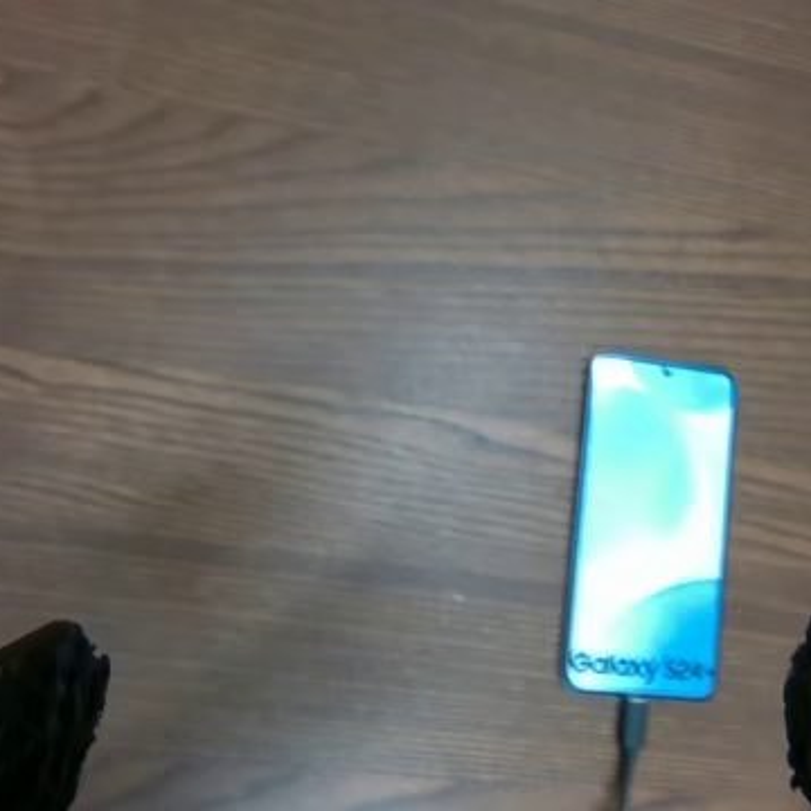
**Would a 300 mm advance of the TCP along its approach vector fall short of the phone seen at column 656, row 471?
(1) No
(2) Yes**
1

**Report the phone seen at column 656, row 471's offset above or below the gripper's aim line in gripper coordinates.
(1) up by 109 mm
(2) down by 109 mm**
2

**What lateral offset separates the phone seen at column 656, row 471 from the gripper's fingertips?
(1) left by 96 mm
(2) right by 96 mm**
2

